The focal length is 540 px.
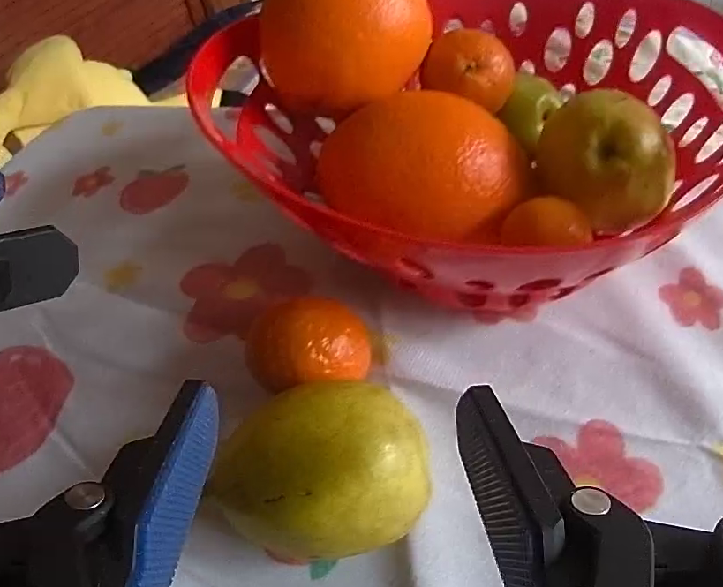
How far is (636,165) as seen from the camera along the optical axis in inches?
6.80

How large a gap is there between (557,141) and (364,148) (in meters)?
0.07

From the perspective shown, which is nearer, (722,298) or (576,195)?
(576,195)

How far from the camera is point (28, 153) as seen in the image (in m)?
0.39

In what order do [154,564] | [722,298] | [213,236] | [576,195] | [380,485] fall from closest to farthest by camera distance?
[154,564] < [380,485] < [576,195] < [722,298] < [213,236]

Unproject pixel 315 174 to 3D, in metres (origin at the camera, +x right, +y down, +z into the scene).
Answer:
(-0.019, -0.050, 0.225)

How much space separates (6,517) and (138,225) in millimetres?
186

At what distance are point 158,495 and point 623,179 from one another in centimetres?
17.5

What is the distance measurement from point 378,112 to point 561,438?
0.14 meters

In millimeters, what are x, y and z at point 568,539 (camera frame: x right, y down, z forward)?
(32, 38, 73)

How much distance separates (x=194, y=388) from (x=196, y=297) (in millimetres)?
154

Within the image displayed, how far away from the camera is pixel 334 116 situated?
0.23 meters

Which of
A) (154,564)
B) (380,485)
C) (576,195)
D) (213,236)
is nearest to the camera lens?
(154,564)

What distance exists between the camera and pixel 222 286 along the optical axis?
262 millimetres

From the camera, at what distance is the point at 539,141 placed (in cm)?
20.4

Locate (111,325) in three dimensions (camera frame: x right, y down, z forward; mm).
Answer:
(-126, 18, 254)

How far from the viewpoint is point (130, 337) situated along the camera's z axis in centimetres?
24.7

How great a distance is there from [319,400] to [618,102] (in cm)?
15.1

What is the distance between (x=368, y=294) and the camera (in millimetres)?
246

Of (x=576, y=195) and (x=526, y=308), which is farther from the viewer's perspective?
(x=526, y=308)

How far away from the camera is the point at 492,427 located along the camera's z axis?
99 millimetres

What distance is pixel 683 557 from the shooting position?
0.211 ft

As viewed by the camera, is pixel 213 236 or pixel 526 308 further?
pixel 213 236
